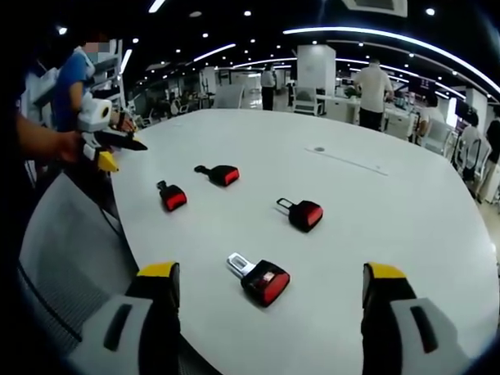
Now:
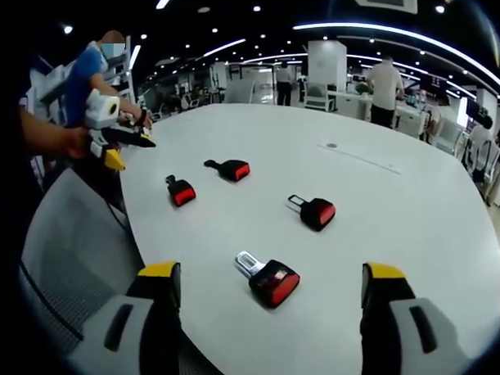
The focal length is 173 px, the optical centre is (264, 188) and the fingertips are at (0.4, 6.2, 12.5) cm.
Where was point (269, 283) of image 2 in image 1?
[260, 283]
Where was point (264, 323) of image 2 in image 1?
[257, 323]
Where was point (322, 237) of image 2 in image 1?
[310, 239]
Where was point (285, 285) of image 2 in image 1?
[275, 284]
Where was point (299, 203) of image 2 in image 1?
[287, 206]
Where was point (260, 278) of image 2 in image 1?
[252, 278]
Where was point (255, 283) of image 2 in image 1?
[247, 283]
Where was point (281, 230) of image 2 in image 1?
[270, 232]
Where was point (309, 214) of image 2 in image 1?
[297, 216]
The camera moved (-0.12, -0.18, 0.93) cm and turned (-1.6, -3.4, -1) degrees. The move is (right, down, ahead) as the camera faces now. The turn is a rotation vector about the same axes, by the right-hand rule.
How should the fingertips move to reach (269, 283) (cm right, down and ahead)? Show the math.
Same point in image 1: (260, 283)
Lens distortion: too large to triangulate
Depth ≈ 17.4 cm
Right of the camera ≈ 0.5 cm
Down from the camera ≈ 10.8 cm
From the fingertips = (right, down, depth) - fingertips = (0.5, 10.8, 17.4) - (0.4, 6.2, 12.5) = (0.1, 4.6, 4.9) cm
Would the fingertips close on that exact spot? no
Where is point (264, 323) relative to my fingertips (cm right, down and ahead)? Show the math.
Same point in image 1: (257, 323)
Lens distortion: too large to triangulate
Depth ≈ 15.5 cm
Right of the camera ≈ 0.0 cm
Down from the camera ≈ 15.7 cm
From the fingertips = (right, down, depth) - fingertips = (0.0, 15.7, 15.5) - (0.4, 6.2, 12.5) = (-0.4, 9.5, 3.0) cm
Would the fingertips close on that exact spot? no
